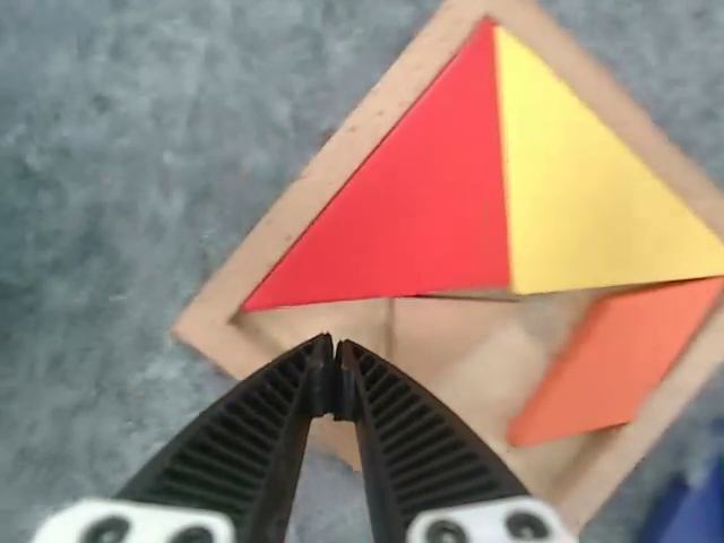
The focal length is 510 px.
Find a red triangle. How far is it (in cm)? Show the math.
Location: (419, 216)
Opposite edges: (365, 163), (507, 284)
Size in pixels = √((507 - 365)² + (284 - 163)²) = 187 px
Physical size ≈ 5.0 cm
Depth = focal length · physical size / size in pixels = 510 · 5.0 / 187 = 13.6 cm
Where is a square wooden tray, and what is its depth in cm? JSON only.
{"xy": [341, 148], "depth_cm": 13.3}
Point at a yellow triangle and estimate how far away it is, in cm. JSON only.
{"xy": [577, 192], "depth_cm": 14.0}
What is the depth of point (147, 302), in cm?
13.8
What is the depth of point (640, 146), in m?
0.14
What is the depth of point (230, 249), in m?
0.14
